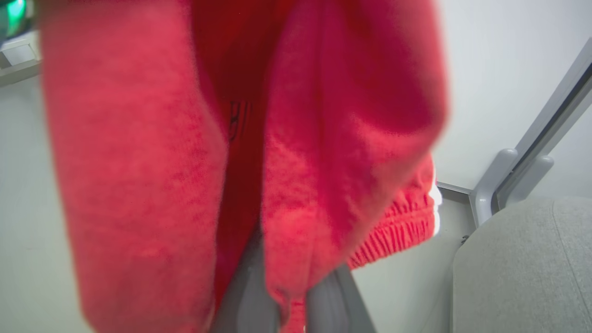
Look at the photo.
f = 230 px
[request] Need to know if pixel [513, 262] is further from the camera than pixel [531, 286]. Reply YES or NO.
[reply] YES.
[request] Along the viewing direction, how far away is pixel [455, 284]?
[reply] Roughly 0.41 m.
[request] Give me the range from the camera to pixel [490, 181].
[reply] Roughly 0.61 m.
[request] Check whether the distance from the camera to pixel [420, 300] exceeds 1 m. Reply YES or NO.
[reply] NO.
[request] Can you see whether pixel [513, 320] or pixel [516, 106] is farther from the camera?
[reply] Pixel [516, 106].
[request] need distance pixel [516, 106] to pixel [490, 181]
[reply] Roughly 0.23 m.
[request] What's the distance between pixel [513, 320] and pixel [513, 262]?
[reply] Roughly 0.08 m.
